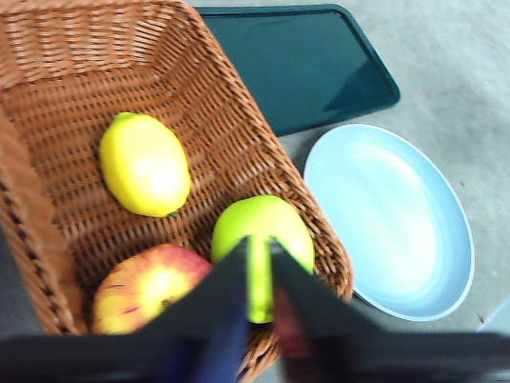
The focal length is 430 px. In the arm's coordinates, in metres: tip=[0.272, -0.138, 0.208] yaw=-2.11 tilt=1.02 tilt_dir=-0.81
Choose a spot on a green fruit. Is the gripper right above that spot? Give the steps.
Green fruit: at (264, 224)
Where the gripper would land: (140, 361)
Error right in the image ≈ 0.055 m
Error up in the image ≈ 0.073 m
Image right, in the arm's axes = (cos(yaw), sin(yaw)) = (cos(-2.11), sin(-2.11)) = (-0.513, -0.858)
Image up, in the arm's axes = (-sin(yaw), cos(yaw)) = (0.858, -0.513)
Move = error right * image right + error up * image up = 0.055 * (-0.513, -0.858) + 0.073 * (0.858, -0.513) = (0.034, -0.085) m
New position = tip + move = (0.272, -0.138) + (0.034, -0.085) = (0.306, -0.223) m
Distance to move = sqrt(0.034^2 + (-0.085)^2) = 0.092 m
Lined up (within 0.02 m)? 0.092 >= 0.02, so no
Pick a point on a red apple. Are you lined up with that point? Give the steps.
Red apple: at (146, 285)
Where the gripper would land: (140, 361)
Error right in the image ≈ -0.014 m
Error up in the image ≈ 0.023 m
Image right, in the arm's axes = (cos(yaw), sin(yaw)) = (cos(-2.11), sin(-2.11)) = (-0.513, -0.858)
Image up, in the arm's axes = (-sin(yaw), cos(yaw)) = (0.858, -0.513)
Move = error right * image right + error up * image up = -0.014 * (-0.513, -0.858) + 0.023 * (0.858, -0.513) = (0.027, 0.000) m
New position = tip + move = (0.272, -0.138) + (0.027, 0.000) = (0.299, -0.138) m
Distance to move = sqrt(0.027^2 + 0.000^2) = 0.027 m
Lined up (within 0.02 m)? 0.027 >= 0.02, so no
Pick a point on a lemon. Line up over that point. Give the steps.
Lemon: at (144, 165)
Where the gripper would land: (140, 361)
Error right in the image ≈ -0.025 m
Error up in the image ≈ 0.105 m
Image right, in the arm's axes = (cos(yaw), sin(yaw)) = (cos(-2.11), sin(-2.11)) = (-0.513, -0.858)
Image up, in the arm's axes = (-sin(yaw), cos(yaw)) = (0.858, -0.513)
Move = error right * image right + error up * image up = -0.025 * (-0.513, -0.858) + 0.105 * (0.858, -0.513) = (0.103, -0.032) m
New position = tip + move = (0.272, -0.138) + (0.103, -0.032) = (0.375, -0.170) m
Distance to move = sqrt(0.103^2 + (-0.032)^2) = 0.108 m
Lined up already (within 0.02 m)? 0.108 >= 0.02, so no
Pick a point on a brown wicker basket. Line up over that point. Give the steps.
Brown wicker basket: at (38, 48)
Where the gripper would land: (140, 361)
Error right in the image ≈ -0.113 m
Error up in the image ≈ 0.202 m
Image right, in the arm's axes = (cos(yaw), sin(yaw)) = (cos(-2.11), sin(-2.11)) = (-0.513, -0.858)
Image up, in the arm's axes = (-sin(yaw), cos(yaw)) = (0.858, -0.513)
Move = error right * image right + error up * image up = -0.113 * (-0.513, -0.858) + 0.202 * (0.858, -0.513) = (0.231, -0.007) m
New position = tip + move = (0.272, -0.138) + (0.231, -0.007) = (0.503, -0.145) m
Distance to move = sqrt(0.231^2 + (-0.007)^2) = 0.231 m
Lined up already (within 0.02 m)? 0.231 >= 0.02, so no
